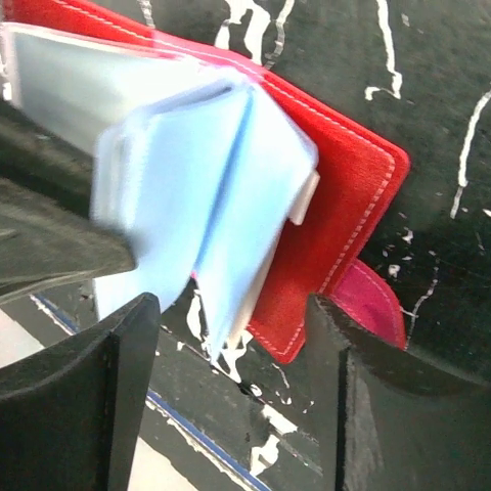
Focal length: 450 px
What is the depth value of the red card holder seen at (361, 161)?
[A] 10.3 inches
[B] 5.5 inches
[B] 5.5 inches

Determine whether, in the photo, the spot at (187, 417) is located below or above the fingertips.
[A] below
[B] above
[A] below

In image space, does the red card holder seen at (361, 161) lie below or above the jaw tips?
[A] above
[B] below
[A] above

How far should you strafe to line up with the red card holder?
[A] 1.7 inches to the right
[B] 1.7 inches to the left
[A] 1.7 inches to the right

